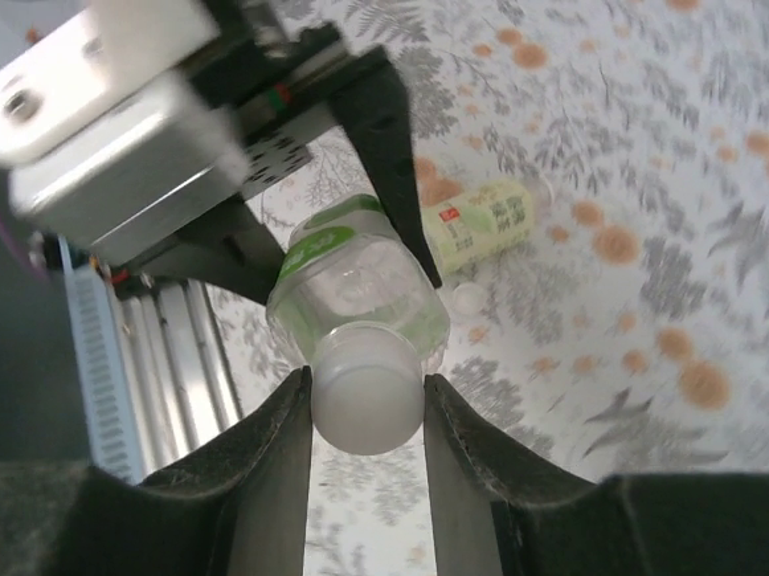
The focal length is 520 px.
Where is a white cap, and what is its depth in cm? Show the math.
Location: (367, 407)
Endpoints: (367, 323), (367, 454)
Apparent span = 454 - 323 = 131 px
Actual span: about 3.6 cm
Depth = focal length * actual span / apparent span = 520 * 3.6 / 131 = 14.3 cm
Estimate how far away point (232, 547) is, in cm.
6.1
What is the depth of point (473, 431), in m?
0.098
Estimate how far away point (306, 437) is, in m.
0.122
